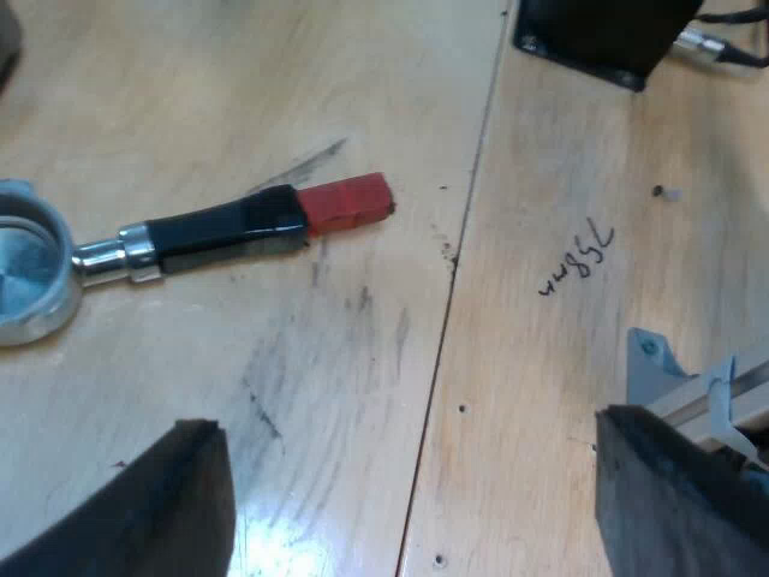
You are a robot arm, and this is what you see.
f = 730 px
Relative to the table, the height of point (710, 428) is 8cm.
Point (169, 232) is 2cm above the table.
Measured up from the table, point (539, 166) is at 0cm.
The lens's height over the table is 32cm.
